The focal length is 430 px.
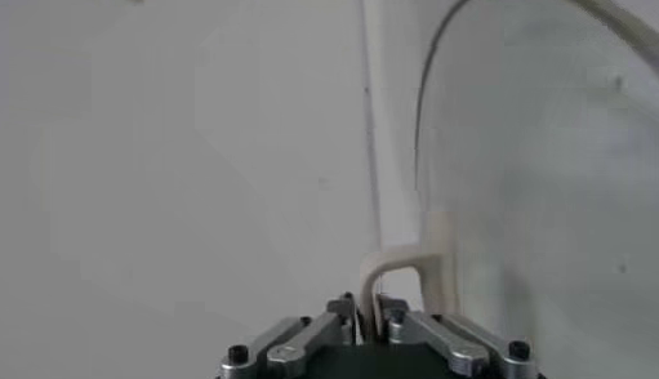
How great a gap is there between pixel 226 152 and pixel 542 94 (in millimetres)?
420

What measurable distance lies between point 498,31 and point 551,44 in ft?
0.151

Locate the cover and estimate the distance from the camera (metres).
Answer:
(599,223), 0.154 metres

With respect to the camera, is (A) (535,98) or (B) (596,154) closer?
(B) (596,154)

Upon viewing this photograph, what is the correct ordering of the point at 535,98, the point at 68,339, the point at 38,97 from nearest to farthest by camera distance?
1. the point at 535,98
2. the point at 38,97
3. the point at 68,339

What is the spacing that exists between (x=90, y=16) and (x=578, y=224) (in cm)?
54.9

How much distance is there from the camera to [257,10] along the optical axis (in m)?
0.519

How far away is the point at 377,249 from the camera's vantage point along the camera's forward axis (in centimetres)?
57.2

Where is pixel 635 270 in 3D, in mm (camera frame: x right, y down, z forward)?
(104, 27, 138)

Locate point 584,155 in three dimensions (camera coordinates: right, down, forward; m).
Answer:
(0.097, -0.013, 0.157)

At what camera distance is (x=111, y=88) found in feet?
1.691

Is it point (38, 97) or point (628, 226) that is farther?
point (38, 97)

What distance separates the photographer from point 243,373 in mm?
149

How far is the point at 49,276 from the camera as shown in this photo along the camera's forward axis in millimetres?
538

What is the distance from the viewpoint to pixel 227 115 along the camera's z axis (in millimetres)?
532

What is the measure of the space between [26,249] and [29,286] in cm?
4.9

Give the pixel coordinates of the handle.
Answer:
(405,273)

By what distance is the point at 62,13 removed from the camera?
50.0cm

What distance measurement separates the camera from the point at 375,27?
47.3cm
